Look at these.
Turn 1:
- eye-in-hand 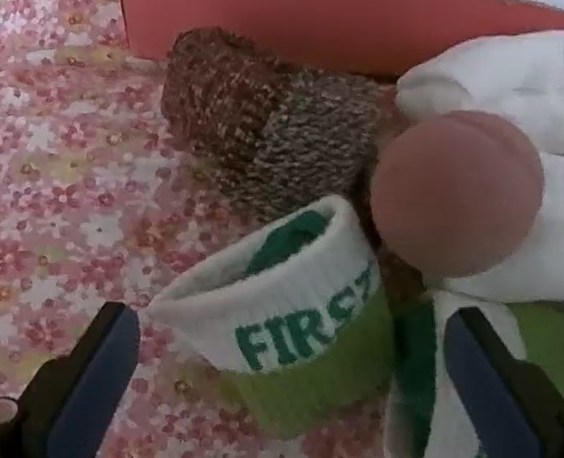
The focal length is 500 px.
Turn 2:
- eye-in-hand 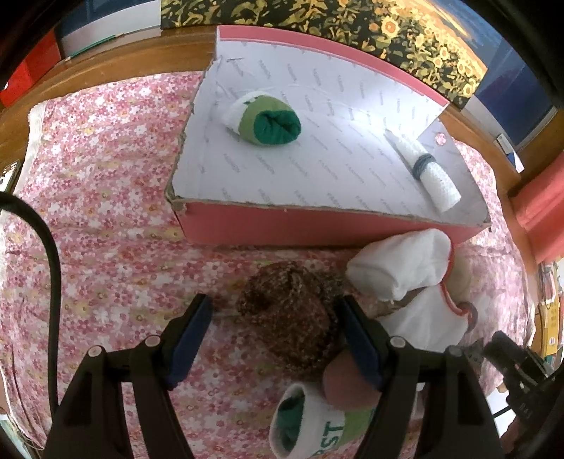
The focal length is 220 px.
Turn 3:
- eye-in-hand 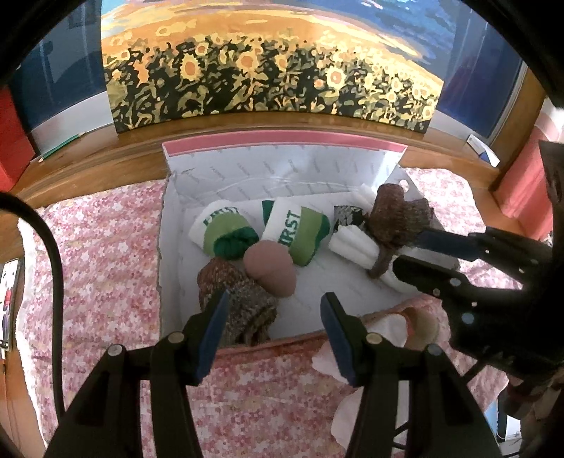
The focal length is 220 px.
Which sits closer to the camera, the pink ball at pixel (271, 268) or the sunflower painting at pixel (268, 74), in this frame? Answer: the pink ball
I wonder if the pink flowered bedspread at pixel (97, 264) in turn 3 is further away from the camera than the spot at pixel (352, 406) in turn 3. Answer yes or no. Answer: yes
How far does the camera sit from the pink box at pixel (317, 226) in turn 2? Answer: ~10.9 cm
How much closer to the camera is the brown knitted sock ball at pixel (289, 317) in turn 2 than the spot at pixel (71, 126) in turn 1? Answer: 6.9 cm
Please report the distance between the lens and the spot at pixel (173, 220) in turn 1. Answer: ~15.4 cm
